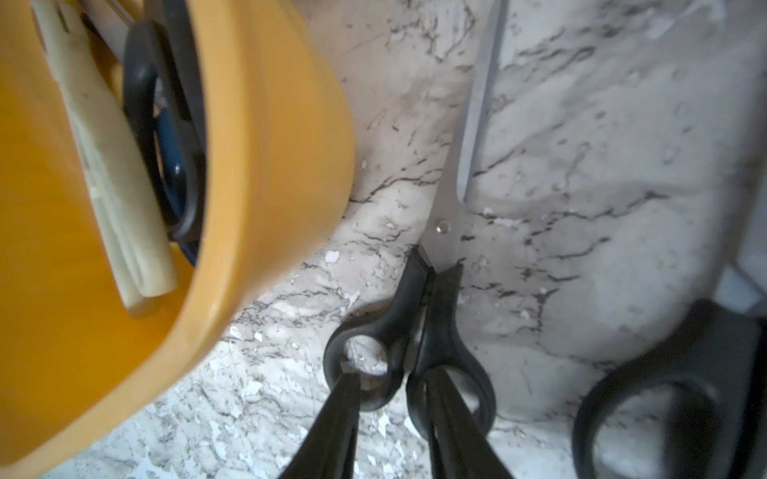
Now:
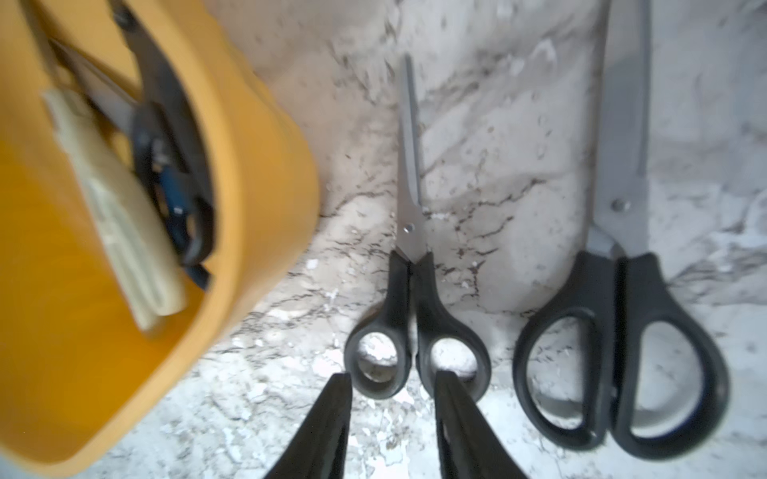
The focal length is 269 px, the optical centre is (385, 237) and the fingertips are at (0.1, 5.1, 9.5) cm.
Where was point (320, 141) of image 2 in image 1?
[362, 104]
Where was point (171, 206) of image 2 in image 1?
[168, 163]
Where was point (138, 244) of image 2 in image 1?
[115, 201]
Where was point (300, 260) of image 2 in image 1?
[319, 250]
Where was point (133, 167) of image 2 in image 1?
[123, 103]
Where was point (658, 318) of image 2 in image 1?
out of view
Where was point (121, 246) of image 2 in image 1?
[105, 202]
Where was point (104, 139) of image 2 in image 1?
[98, 68]
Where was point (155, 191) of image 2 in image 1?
[154, 142]
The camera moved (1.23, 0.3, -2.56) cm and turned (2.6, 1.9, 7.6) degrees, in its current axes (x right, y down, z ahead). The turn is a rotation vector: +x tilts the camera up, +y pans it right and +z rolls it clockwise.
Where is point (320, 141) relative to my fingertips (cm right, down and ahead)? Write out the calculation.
Match in image 1: (362, 104)
Lens distortion: small
With the camera's turn undone = (362, 104) rotated by (-2.6, -1.9, -7.6) degrees = (337, 123)
Disparity in y = 123 − 141 = -18 px
Pixels from centre = 123 − 237 = -114 px
Depth = (focal length × move down − pixels from centre × move ahead) ÷ disparity = (269 × 0.3 − (-114) × (-2.56)) ÷ (-18) = (80.7 − 291.84) ÷ (-18) = -211.14 ÷ (-18) = 11.7 cm
Right of the camera ≈ -2.8 cm
Down from the camera ≈ -3.9 cm
From the fingertips = (right, down, depth) − fingertips = (-2.8, -3.9, 11.7) − (0.1, 5.1, 9.5) = (-2.9, -9.0, 2.2) cm
Between the fingers? no
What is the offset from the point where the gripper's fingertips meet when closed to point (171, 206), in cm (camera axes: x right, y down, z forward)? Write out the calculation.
Match in image 1: (168, 163)
Lens distortion: small
With the camera's turn undone = (168, 163) rotated by (-2.6, -1.9, -7.6) degrees = (148, 204)
Disparity in x = 148 − 171 = -23 px
Pixels from centre = 148 − 385 = -237 px
Depth = (focal length × move right − pixels from centre × move ahead) ÷ disparity = (269 × 1.23 − (-237) × (-2.56)) ÷ (-23) = (330.87 − 606.72) ÷ (-23) = -275.85 ÷ (-23) = 12.0 cm
Right of the camera = (x − centre x) × depth ÷ focal length = (171 − 385) × 12.0 ÷ 269 = -9.5 cm
Down from the camera = (y − centre y) × depth ÷ focal length = (206 − 237) × 12.0 ÷ 269 = -1.4 cm
From the fingertips = (right, down, depth) − fingertips = (-9.5, -1.4, 12.0) − (0.1, 5.1, 9.5) = (-9.6, -6.5, 2.5) cm
Between the fingers? no
